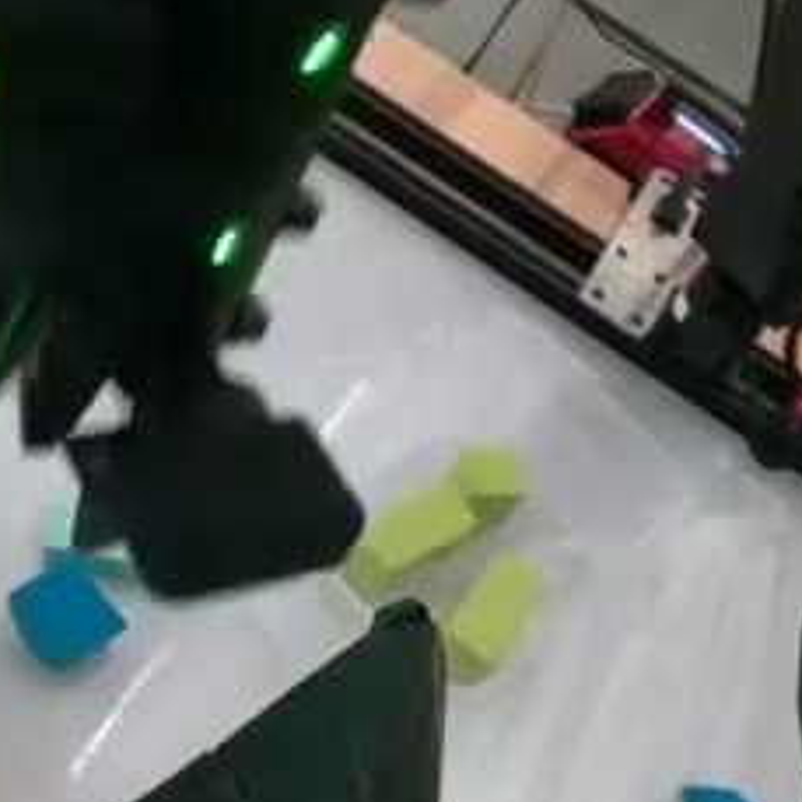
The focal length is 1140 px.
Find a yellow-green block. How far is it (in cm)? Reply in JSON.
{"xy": [425, 523], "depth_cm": 54.3}
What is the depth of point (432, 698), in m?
0.096
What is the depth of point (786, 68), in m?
0.509
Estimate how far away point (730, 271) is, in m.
0.675
